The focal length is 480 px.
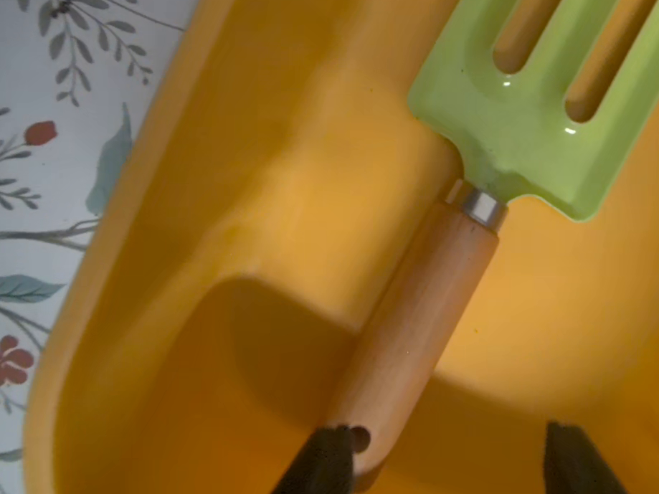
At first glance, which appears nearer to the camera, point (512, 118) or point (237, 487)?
point (512, 118)

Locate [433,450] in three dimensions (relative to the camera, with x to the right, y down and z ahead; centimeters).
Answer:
(3.6, 6.3, 16.8)

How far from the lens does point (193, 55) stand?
3.67 inches

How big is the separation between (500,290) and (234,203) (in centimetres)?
8.9

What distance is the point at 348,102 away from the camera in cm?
15.4

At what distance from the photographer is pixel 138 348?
0.427 ft

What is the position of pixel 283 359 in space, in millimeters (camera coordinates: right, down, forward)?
(-13, 33, 170)

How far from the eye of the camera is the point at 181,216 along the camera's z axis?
0.118m

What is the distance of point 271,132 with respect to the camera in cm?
14.8

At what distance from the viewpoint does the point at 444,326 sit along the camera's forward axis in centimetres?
14.6

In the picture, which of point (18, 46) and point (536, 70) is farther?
point (18, 46)

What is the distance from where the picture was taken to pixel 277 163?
156 millimetres

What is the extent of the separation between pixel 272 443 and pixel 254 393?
0.016 meters

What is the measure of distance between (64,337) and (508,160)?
116mm

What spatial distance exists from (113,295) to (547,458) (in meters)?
0.090

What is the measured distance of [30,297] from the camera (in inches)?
7.10

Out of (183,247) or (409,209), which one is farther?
(409,209)
